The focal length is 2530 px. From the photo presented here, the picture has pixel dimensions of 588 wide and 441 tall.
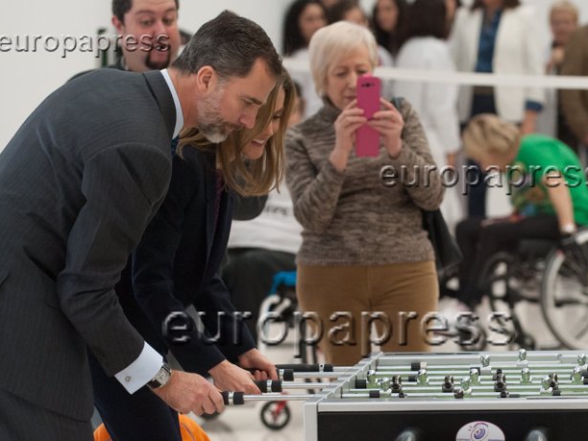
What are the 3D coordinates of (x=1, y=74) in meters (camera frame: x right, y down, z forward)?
(-0.86, -0.43, 7.47)

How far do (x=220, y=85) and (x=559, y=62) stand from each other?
921cm

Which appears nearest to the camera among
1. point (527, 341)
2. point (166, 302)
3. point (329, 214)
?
point (166, 302)

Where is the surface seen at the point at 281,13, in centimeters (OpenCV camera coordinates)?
(-5, -92, 1122)

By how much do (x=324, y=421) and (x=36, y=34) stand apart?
3719mm

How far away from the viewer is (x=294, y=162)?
6656 millimetres

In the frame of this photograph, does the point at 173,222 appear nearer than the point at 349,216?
Yes

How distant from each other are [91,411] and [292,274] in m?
5.18

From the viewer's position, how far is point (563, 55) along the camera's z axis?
1309 centimetres

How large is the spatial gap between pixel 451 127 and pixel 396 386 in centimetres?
819

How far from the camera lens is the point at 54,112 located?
160 inches

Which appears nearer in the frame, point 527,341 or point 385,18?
point 527,341

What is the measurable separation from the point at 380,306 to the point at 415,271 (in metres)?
0.13

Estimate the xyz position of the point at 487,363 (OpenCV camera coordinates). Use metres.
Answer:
(0.37, 0.28, 4.88)

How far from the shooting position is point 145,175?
3.96 m

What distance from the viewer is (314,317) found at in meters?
6.67

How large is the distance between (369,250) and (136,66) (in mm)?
752

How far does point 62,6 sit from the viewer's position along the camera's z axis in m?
7.81

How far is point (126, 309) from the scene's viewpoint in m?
5.06

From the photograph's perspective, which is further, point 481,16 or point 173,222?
point 481,16

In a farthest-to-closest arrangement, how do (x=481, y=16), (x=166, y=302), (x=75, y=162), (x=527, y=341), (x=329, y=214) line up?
(x=481, y=16) → (x=527, y=341) → (x=329, y=214) → (x=166, y=302) → (x=75, y=162)

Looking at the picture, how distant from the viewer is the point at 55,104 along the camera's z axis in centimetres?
408

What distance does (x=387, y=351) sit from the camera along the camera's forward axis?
21.7 feet
